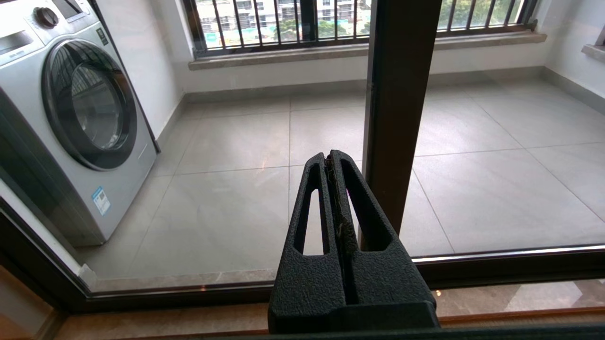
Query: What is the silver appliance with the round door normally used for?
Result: Doing laundry.
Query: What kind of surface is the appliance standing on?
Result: It is standing on a floor of large grey tiles.
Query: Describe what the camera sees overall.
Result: The view looks through a dark-framed glass door onto a tiled balcony with white walls. A front-loading machine with a round door stands on the left, and barred windows are along the back. Black gripper fingers reach up from the bottom of the picture.
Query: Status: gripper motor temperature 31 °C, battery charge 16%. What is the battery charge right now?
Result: The battery charge is 16%.
Query: Need to know if the point at pixel x=399, y=94 is further from the camera than the surface at x=172, y=308. Write 1 for yes and 0 for no.
Result: 0
